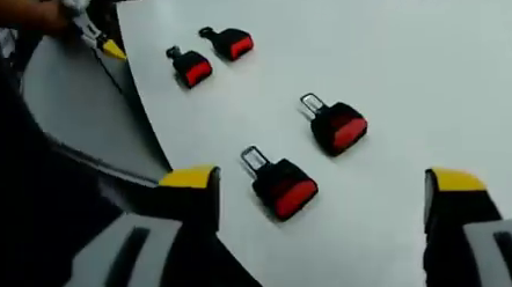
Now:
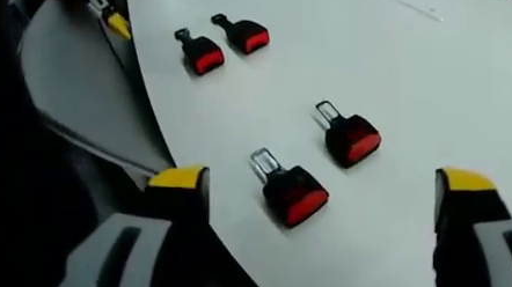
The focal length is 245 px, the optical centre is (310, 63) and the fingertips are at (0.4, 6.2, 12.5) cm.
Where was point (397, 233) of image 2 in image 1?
[392, 218]
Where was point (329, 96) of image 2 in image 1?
[315, 89]
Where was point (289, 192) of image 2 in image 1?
[277, 185]
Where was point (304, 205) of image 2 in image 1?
[292, 197]
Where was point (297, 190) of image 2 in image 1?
[284, 183]
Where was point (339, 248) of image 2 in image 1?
[333, 238]
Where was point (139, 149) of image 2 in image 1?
[140, 163]
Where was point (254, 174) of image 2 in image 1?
[244, 171]
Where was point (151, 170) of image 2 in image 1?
[151, 180]
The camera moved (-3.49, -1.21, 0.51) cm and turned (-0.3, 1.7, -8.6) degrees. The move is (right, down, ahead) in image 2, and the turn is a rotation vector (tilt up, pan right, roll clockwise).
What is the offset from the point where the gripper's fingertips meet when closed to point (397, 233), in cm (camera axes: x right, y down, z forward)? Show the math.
Same point in image 1: (392, 218)
Lens distortion: too large to triangulate
Depth ≈ 19.0 cm
Right of the camera ≈ 8.7 cm
Down from the camera ≈ 17.0 cm
From the fingertips = (right, down, depth) − fingertips = (8.7, 17.0, 19.0) − (0.4, 6.2, 12.5) = (8.3, 10.8, 6.5) cm
Is that point where the fingertips would close? no
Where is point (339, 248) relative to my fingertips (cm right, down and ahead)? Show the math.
Same point in image 1: (333, 238)
Lens distortion: too large to triangulate
Depth ≈ 18.0 cm
Right of the camera ≈ 2.7 cm
Down from the camera ≈ 17.3 cm
From the fingertips = (right, down, depth) − fingertips = (2.7, 17.3, 18.0) − (0.4, 6.2, 12.5) = (2.3, 11.1, 5.5) cm
Is that point where the fingertips would close? no
